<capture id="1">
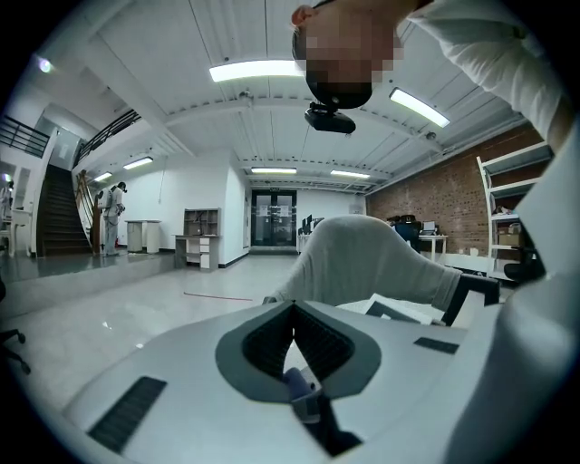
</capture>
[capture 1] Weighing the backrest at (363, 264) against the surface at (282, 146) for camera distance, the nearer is the backrest at (363, 264).
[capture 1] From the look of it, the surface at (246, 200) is 13.9 ft from the camera.
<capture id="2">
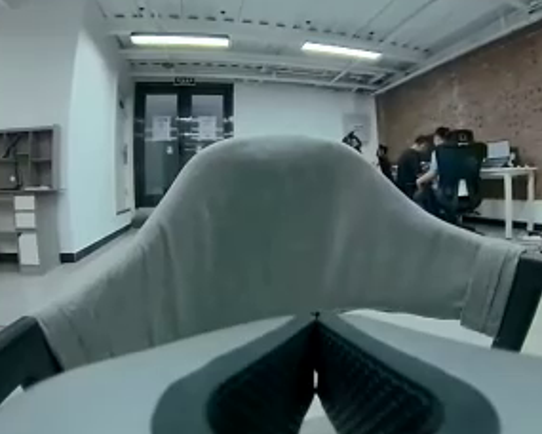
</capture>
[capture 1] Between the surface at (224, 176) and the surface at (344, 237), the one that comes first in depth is the surface at (344, 237).
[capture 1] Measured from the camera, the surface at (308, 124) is 7.3 ft away.
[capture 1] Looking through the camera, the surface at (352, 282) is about 1.2 ft away.
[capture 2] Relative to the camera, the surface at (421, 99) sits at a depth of 13.7 ft.
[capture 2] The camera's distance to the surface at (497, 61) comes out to 8.7 ft.
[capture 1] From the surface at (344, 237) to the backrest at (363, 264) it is 0.3 ft.
